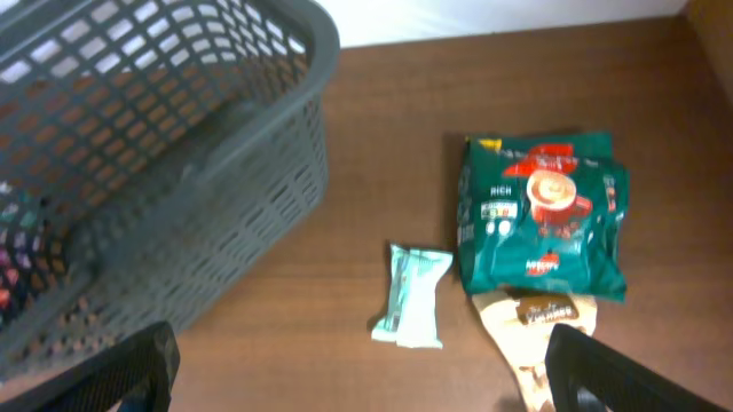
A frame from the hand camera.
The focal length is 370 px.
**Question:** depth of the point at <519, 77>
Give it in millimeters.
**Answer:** I'd estimate 610 millimeters.

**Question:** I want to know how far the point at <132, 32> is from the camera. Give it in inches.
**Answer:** Estimated at 16.9 inches.

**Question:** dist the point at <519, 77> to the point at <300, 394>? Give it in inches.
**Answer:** Roughly 22.8 inches in a straight line.

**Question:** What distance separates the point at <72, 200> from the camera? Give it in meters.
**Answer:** It's 0.512 meters away.

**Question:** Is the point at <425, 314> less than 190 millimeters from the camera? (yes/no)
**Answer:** no

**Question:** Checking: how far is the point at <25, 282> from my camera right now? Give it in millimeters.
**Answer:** Roughly 440 millimeters from the viewpoint.

